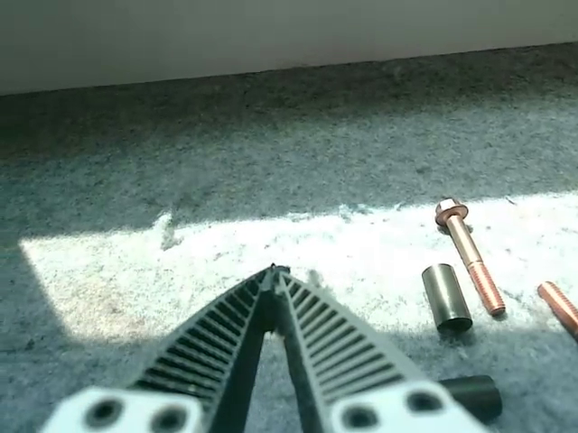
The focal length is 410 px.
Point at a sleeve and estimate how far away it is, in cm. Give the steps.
Pixel: (447, 298)
Edges: (436, 264), (456, 331)
Size in the image = √((456 − 436)² + (331 − 264)²) = 70 px
Physical size ≈ 3.6 cm
Depth = focal length × physical size ÷ size in the image = 410 × 3.6 ÷ 70 = 21.1 cm
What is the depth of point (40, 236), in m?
0.28
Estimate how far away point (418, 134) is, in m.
0.33
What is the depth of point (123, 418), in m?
0.07
